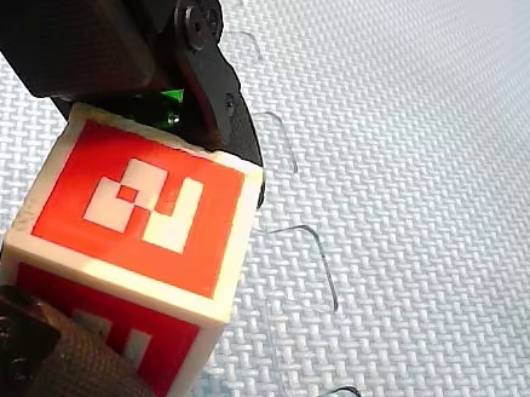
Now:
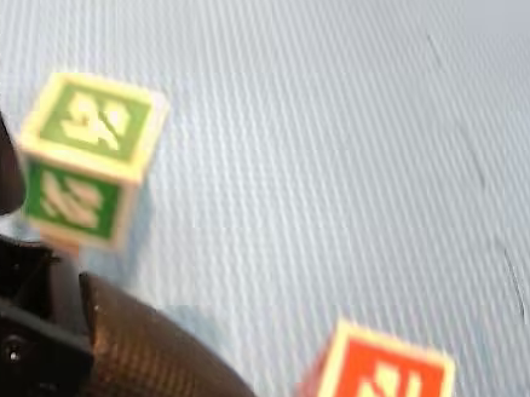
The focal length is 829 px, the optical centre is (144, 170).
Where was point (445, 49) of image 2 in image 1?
[283, 48]
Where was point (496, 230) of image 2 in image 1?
[322, 210]
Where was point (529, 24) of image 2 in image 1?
[398, 36]
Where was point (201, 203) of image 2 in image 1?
out of view
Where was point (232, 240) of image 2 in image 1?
out of view
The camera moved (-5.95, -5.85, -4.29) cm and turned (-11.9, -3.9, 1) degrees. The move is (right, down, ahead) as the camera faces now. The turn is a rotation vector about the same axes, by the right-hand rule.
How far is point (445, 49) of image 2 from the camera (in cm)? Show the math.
Same point in image 1: (283, 48)
Lens distortion: too large to triangulate
Estimated depth ≈ 33.6 cm
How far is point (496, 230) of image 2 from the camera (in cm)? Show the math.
Same point in image 1: (322, 210)
Lens distortion: too large to triangulate
Estimated depth ≈ 26.7 cm
